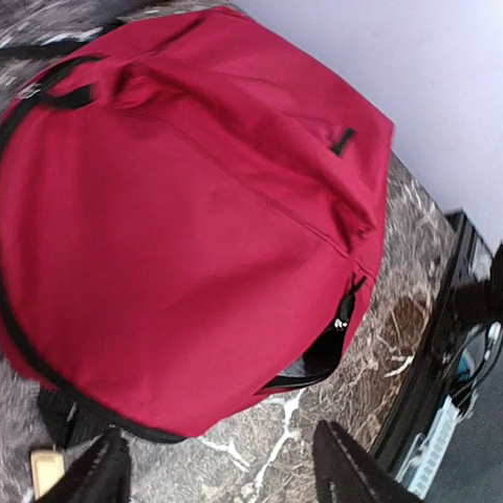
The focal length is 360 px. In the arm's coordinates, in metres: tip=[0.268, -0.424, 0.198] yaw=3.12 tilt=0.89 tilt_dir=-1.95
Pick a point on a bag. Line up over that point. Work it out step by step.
Bag: pixel (173, 210)
Where the gripper would land: (149, 421)
Offset right in the picture ≈ 0.009 m
Offset up in the picture ≈ 0.127 m
Picture right, in the arm's axes = (cos(yaw), sin(yaw)) = (cos(3.12), sin(3.12)) = (-1.000, 0.022)
Picture up, in the arm's axes = (-sin(yaw), cos(yaw)) = (-0.022, -1.000)
Move = offset right × picture right + offset up × picture up = 0.009 × (-1.000, 0.022) + 0.127 × (-0.022, -1.000) = (-0.012, -0.127) m
Target = tip + move = (0.268, -0.424) + (-0.012, -0.127) = (0.256, -0.551) m
Length of the move = √((-0.012)² + (-0.127)²) = 0.128 m
Lined up already (within 0.02 m)? 0.128 ≥ 0.02, so no
